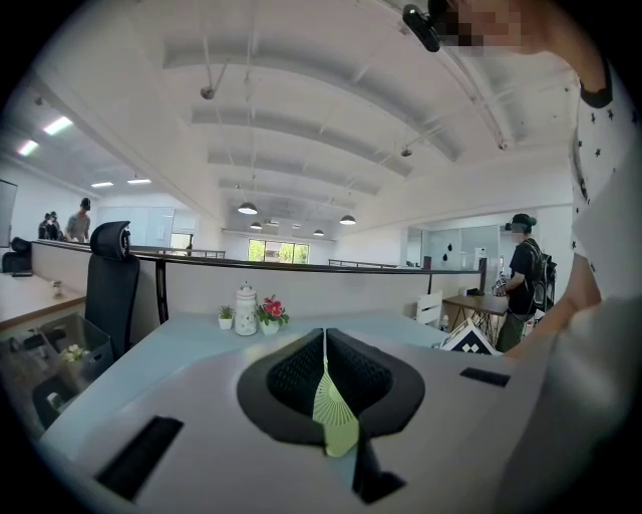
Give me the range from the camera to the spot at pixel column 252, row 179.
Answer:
174.8 in
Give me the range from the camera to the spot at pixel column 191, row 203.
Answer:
120.9 in
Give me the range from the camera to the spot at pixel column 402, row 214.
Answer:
163.9 in
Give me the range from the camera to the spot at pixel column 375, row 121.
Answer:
89.5 in
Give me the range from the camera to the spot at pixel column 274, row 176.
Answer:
169.9 in
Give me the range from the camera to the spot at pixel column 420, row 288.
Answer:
42.9 in
